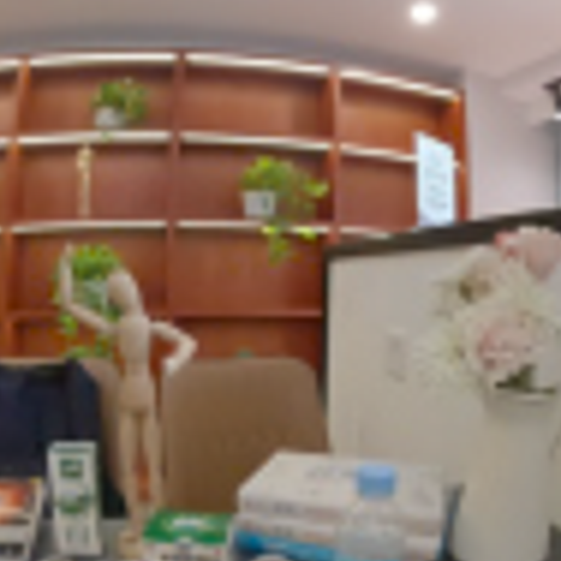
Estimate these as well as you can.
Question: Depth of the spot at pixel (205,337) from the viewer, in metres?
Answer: Roughly 2.512 metres

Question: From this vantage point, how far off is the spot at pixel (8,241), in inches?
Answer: Roughly 87.1 inches

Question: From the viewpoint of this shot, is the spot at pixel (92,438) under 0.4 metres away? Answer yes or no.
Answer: No

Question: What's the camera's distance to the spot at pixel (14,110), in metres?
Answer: Roughly 2.183 metres

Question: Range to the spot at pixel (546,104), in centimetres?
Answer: Roughly 250.8 centimetres

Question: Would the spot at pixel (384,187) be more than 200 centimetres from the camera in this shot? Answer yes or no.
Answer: Yes

